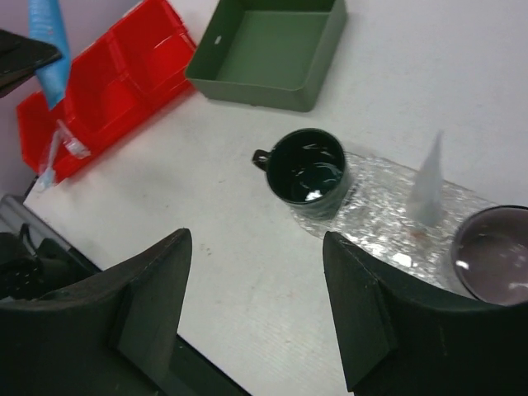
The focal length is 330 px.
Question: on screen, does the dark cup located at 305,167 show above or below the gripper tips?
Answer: Above.

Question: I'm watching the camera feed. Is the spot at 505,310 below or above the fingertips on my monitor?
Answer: Below.

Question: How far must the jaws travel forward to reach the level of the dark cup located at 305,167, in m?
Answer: 0.223 metres.

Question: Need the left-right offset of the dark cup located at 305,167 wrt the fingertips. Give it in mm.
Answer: Right: 60 millimetres.

